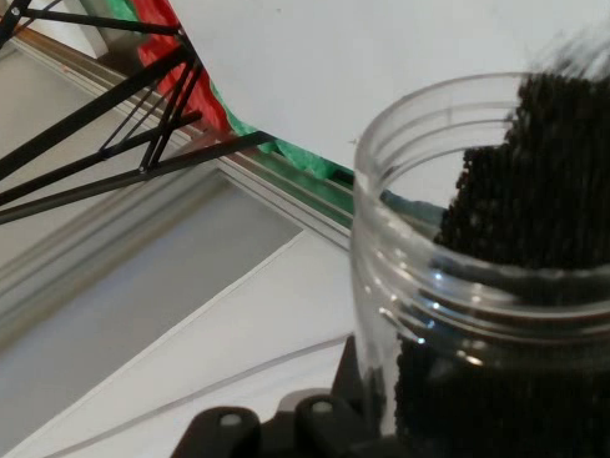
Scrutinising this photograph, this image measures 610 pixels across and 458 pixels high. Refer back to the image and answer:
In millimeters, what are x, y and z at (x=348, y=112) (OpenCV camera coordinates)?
(36, -95, 616)

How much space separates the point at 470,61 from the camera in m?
0.431

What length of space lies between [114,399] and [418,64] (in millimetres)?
589

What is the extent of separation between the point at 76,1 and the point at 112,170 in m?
0.286

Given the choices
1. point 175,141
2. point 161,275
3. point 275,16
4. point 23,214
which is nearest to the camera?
point 275,16

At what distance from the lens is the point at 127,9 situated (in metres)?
1.198

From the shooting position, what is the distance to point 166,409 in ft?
2.761

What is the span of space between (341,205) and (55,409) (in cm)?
42.0

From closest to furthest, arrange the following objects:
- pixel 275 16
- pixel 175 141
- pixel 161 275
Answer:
pixel 275 16 < pixel 161 275 < pixel 175 141

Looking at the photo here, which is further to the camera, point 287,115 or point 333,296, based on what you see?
point 333,296

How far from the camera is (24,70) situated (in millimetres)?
2173

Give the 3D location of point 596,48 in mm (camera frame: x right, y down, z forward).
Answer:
(133, -83, 344)

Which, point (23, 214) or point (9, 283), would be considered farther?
point (9, 283)

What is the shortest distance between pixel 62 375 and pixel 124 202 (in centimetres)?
29.7

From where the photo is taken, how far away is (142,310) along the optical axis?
3.334 ft

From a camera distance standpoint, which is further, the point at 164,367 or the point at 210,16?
the point at 164,367

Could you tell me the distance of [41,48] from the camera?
6.993 feet

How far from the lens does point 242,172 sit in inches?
43.20

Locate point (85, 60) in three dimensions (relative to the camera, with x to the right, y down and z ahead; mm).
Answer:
(-535, -412, 1884)

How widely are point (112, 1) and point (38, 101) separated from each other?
0.783 m

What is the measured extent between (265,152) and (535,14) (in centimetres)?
73.5

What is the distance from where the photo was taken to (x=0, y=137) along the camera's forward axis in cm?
182.3

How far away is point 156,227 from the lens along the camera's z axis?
116.4 centimetres
